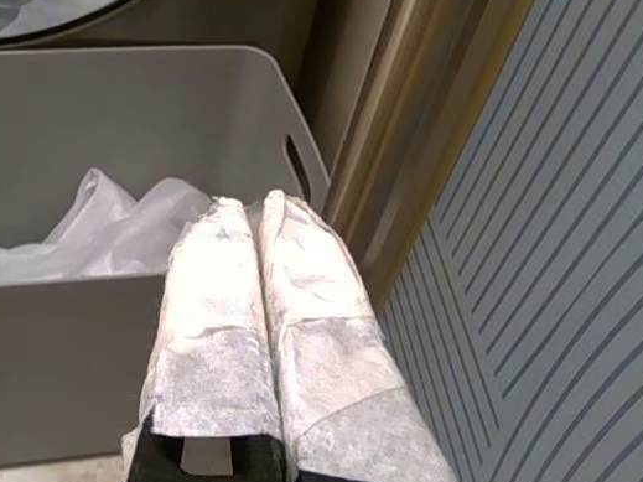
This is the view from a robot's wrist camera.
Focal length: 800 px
Comparing the spot at pixel <87, 378> with the spot at pixel <621, 0>, the nearer to the camera is the spot at pixel <621, 0>.
As the crow flies, the spot at pixel <213, 84> to the spot at pixel <52, 135> is 15.7 cm.
The distance from the camera to the spot at pixel <414, 14> is 26.5 cm.
From where the picture was taken, the spot at pixel <52, 135> is about 72.0 cm away.
The distance from the camera to the spot at pixel <591, 145> comes out to 30.5 cm.
Measured from the camera, the spot at pixel <549, 88> is 32.9 cm away.
Measured point to point, the spot at pixel <591, 145> and the spot at pixel <549, 88> are 3.6 cm apart.
